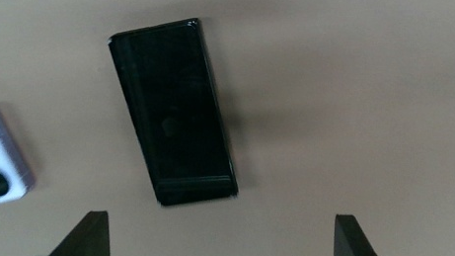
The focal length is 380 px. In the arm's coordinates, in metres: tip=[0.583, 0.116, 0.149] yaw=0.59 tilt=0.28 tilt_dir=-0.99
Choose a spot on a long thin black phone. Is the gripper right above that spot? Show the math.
Long thin black phone: at (161, 60)
Spot straight below the gripper: (234, 86)
Gap right in the picture: about -0.055 m
Gap up in the picture: about 0.025 m
Picture right, in the arm's axes = (cos(yaw), sin(yaw)) = (cos(0.59), sin(0.59)) = (0.831, 0.556)
Picture up, in the arm's axes = (-sin(yaw), cos(yaw)) = (-0.556, 0.831)
Move = gap right * picture right + gap up * picture up = -0.055 * (0.831, 0.556) + 0.025 * (-0.556, 0.831) = (-0.060, -0.010) m
Target = tip + move = (0.583, 0.116) + (-0.060, -0.010) = (0.523, 0.106) m
Length of the move = sqrt((-0.060)^2 + (-0.010)^2) = 0.061 m
Lined up (within 0.02 m)? 0.061 >= 0.02, so no
